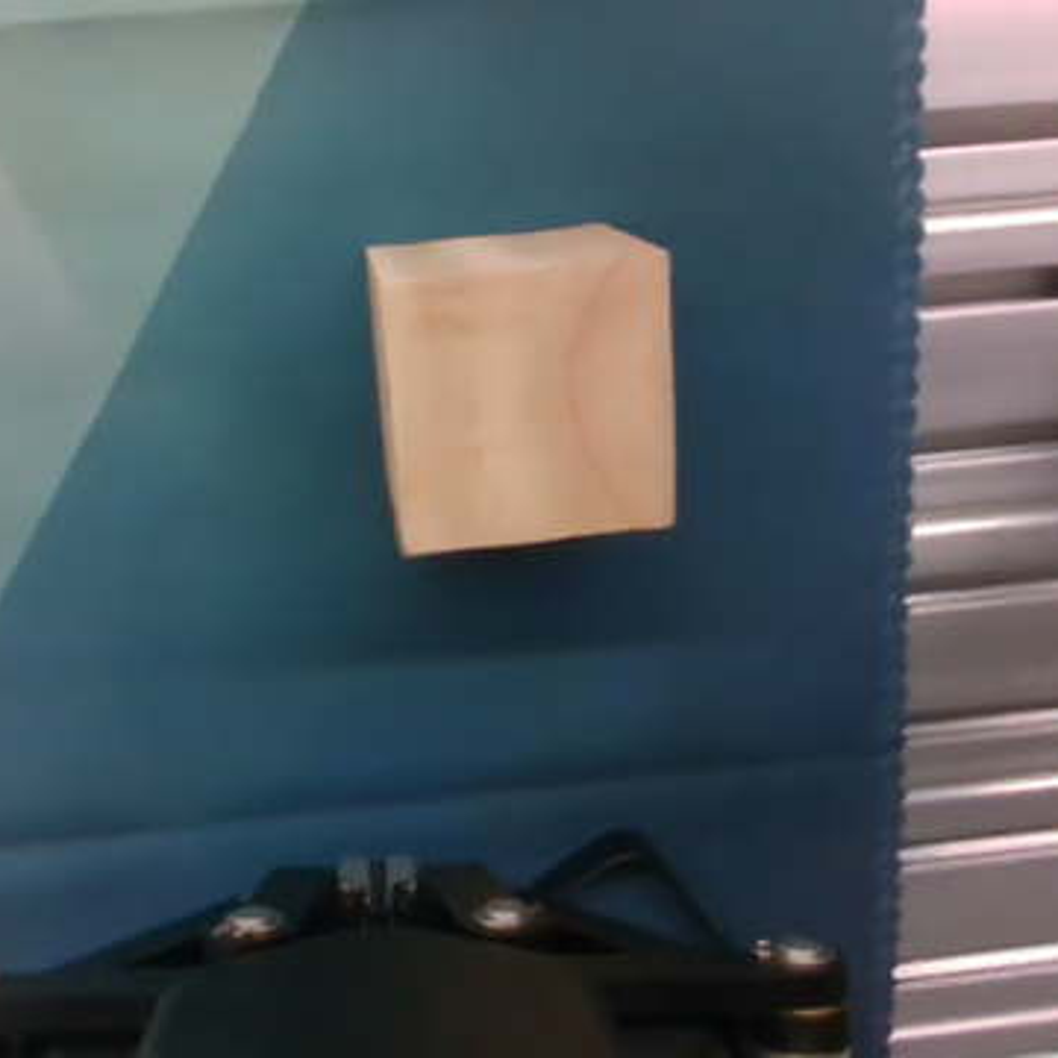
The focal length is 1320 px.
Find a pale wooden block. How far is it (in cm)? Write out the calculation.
Position in the image: (521, 318)
Edges: (380, 402), (672, 372)
Size in pixels = sqrt((672 - 380)**2 + (402 - 372)**2) = 294 px
Actual size ~ 6.0 cm
Distance from the camera = focal length * actual size / size in pixels = 1320 * 6.0 / 294 = 26.9 cm
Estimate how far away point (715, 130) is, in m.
0.318
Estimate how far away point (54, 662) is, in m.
0.344
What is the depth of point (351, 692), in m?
0.353
